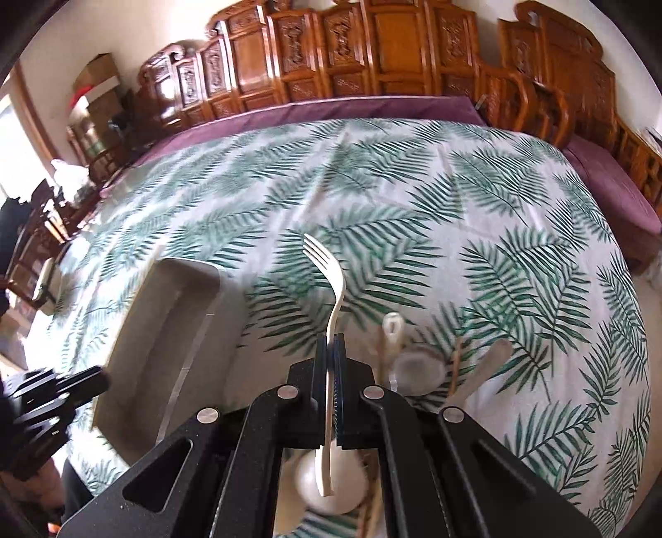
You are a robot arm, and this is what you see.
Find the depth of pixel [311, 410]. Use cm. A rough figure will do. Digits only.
8

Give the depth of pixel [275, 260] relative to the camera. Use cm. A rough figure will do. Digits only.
28

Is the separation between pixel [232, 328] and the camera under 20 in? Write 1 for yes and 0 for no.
1

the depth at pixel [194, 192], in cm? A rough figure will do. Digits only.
42

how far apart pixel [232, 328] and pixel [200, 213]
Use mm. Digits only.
248

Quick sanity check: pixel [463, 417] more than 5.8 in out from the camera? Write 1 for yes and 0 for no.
0

